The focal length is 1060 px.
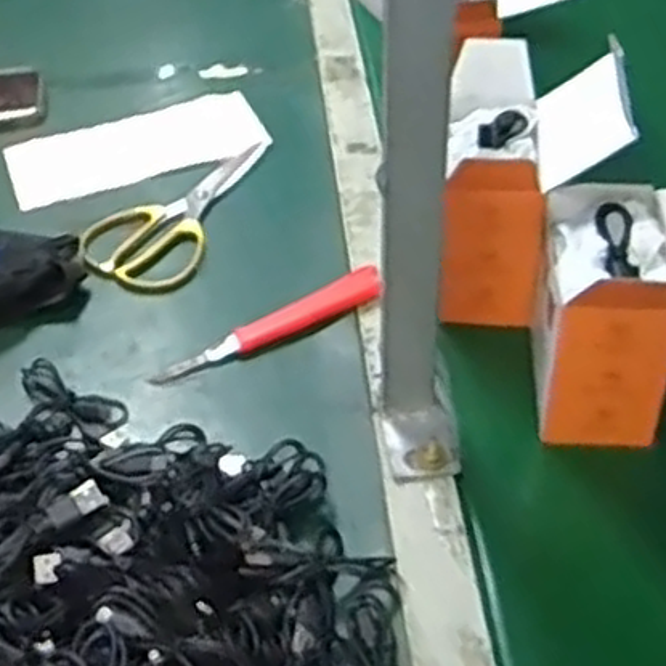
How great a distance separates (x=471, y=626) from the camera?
537 mm

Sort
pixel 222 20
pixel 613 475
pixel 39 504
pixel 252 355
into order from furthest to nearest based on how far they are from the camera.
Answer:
1. pixel 222 20
2. pixel 613 475
3. pixel 252 355
4. pixel 39 504

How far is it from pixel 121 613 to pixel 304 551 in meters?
0.105

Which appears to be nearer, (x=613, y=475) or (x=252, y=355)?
(x=252, y=355)

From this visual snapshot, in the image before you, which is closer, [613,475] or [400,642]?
[400,642]

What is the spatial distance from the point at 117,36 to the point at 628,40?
490 mm

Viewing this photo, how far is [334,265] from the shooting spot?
71.5 centimetres

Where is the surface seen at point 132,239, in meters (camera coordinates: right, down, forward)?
(-0.141, -0.066, 0.737)

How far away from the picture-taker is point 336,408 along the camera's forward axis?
0.636 metres

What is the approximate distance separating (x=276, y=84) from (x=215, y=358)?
1.039 feet

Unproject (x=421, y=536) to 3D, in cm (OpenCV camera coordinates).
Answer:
(4.6, 10.6, 57.1)

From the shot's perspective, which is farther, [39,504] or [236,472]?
[236,472]

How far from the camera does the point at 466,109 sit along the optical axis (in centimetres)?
67.5

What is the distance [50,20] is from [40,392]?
0.496m

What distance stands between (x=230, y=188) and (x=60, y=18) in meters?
0.343

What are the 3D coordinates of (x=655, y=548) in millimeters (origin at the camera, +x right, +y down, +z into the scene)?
(212, 140, 718)

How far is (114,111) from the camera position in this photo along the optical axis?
865 mm

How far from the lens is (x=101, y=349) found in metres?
0.673

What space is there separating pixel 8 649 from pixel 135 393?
20.7 centimetres

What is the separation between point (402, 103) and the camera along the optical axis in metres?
0.483

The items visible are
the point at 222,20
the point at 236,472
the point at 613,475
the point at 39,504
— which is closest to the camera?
the point at 39,504

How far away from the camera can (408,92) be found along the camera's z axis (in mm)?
479

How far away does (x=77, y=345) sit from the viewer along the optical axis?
67.5cm
